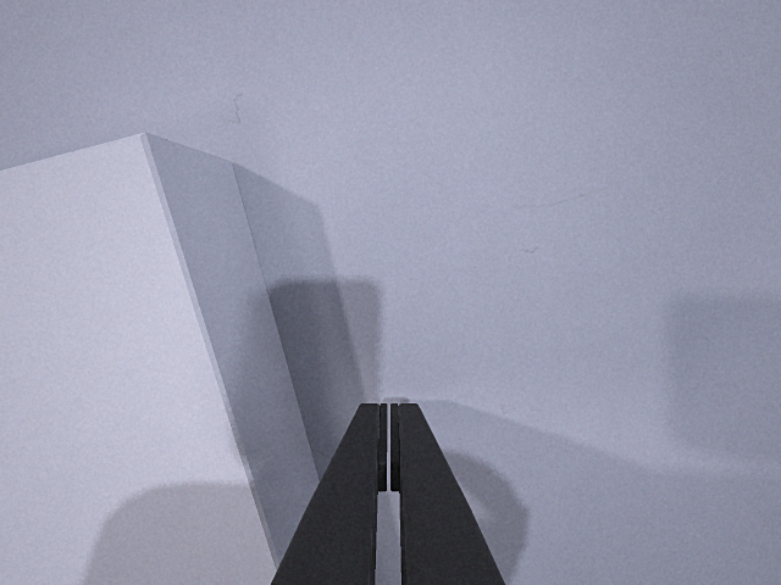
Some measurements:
What's the fingertip-to-target distance if the target is the box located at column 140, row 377? (Unit: metres) -> 0.059
L/R offset to pixel column 529, row 255 from the tips? (Unit: metres) Positive means left. -> -0.039
How far must you still advance to be level with pixel column 622, row 45? (Unit: metres) -> 0.016
From the hand camera, give pixel column 622, row 45's vertical offset from the gripper centerline. (Unit: metres) Use signs: + is up. -> 0.093
